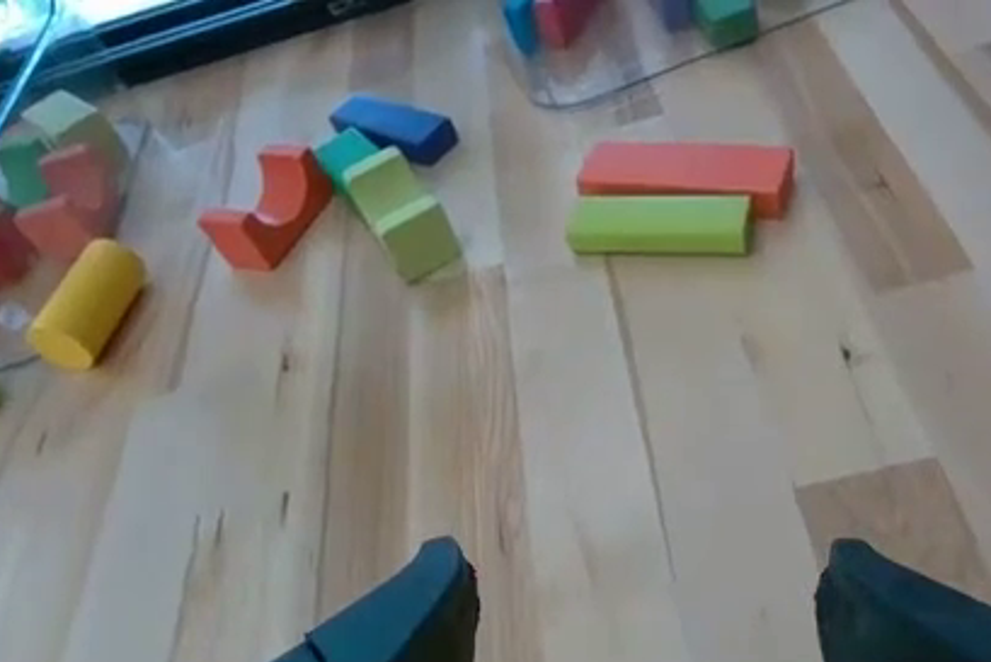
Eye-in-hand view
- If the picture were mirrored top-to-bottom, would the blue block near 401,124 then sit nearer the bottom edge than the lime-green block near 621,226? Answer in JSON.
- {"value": "yes"}
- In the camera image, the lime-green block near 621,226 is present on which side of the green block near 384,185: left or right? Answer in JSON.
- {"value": "right"}
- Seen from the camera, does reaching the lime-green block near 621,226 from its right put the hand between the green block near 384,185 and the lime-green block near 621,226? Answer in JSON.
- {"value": "no"}
